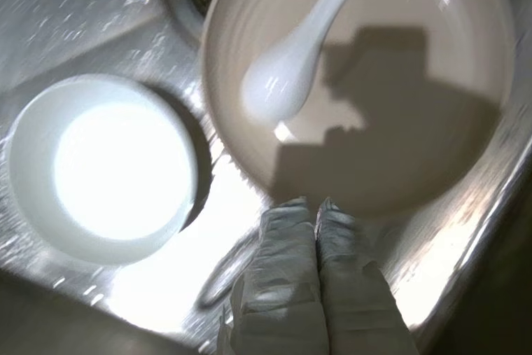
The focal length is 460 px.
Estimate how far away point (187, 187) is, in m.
0.31
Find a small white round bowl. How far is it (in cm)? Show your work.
Pixel: (99, 152)
Opposite edges: (40, 93), (165, 242)
Apparent size = √((165 - 40)² + (242 - 93)²) = 194 px
Real size ≈ 12.8 cm
Distance = focal length × real size / apparent size = 460 × 12.8 / 194 = 30.4 cm
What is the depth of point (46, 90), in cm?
29.7
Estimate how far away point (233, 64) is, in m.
0.30
